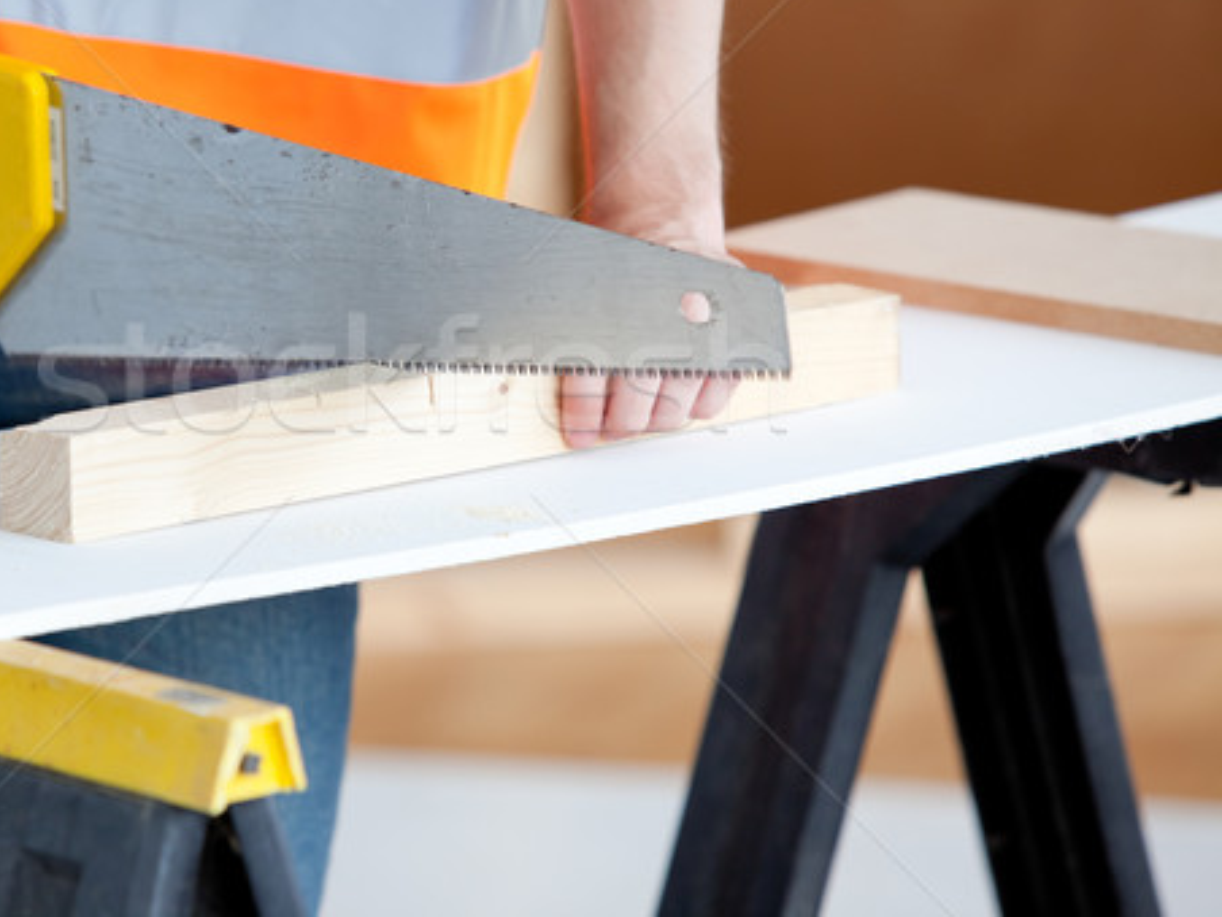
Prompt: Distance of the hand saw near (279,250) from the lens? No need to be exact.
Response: Around 4 ft.

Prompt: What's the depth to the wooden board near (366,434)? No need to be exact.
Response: Around 4 ft.

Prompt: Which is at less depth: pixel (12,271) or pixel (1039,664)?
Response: Pixel (12,271).

